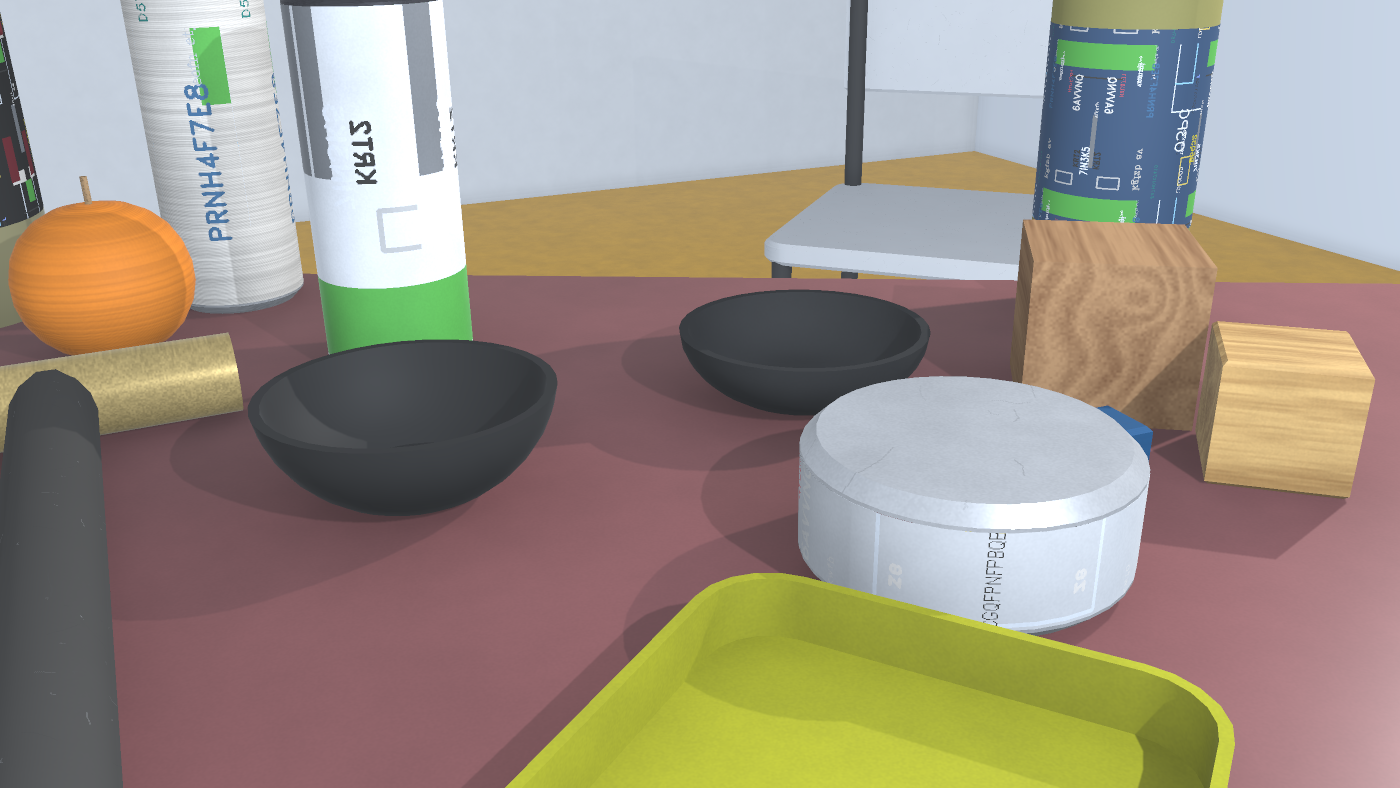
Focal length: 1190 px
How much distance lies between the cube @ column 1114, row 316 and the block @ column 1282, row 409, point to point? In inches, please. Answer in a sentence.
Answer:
distance from the cube @ column 1114, row 316 to the block @ column 1282, row 409 is roughly 2.3 inches
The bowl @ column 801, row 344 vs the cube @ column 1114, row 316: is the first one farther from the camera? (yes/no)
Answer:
Yes.
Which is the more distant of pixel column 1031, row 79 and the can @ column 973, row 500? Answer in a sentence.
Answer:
Measured from the camera, the farther of pixel column 1031, row 79 and the can @ column 973, row 500 is pixel column 1031, row 79.
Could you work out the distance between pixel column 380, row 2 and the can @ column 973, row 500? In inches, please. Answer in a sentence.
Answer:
The estimated distance from the can @ column 973, row 500 to pixel column 380, row 2 is 9.8 inches.
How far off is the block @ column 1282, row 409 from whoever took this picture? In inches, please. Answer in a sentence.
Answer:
From where the picture was taken, the block @ column 1282, row 409 is about 13.0 inches away.
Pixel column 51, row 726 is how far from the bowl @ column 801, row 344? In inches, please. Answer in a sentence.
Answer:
A string stretched from the bowl @ column 801, row 344 to pixel column 51, row 726 would measure 11.2 inches.
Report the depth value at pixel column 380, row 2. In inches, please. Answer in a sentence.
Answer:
Relative to the camera, pixel column 380, row 2 sits at a depth of 15.0 inches.
